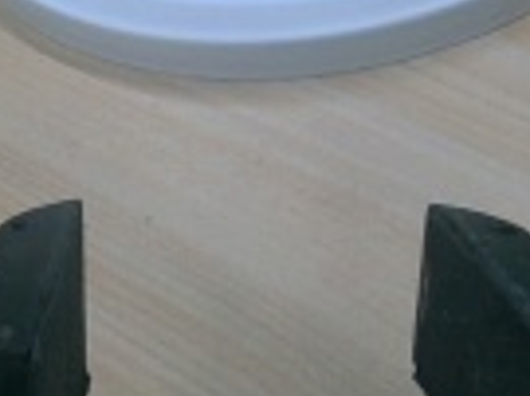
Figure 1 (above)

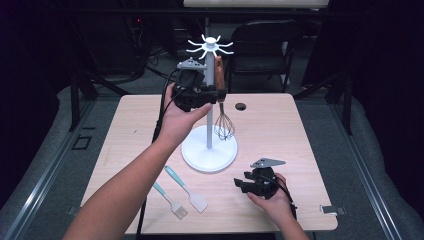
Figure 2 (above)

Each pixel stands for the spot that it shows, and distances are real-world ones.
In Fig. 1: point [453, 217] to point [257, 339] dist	72 mm
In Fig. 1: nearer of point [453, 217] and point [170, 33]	point [453, 217]
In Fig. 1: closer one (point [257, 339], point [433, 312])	point [433, 312]
